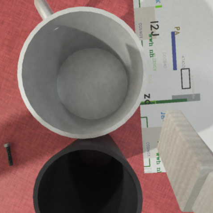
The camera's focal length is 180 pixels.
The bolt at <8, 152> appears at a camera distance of 22.0 cm.
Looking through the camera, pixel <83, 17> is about 13.4 cm away.
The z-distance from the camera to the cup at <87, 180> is 19.2 cm.
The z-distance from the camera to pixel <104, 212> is 14.5 cm.
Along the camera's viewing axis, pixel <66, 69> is 21.8 cm out.
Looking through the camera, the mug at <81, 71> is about 21.8 cm away.
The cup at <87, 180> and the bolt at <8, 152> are 10.6 cm apart.
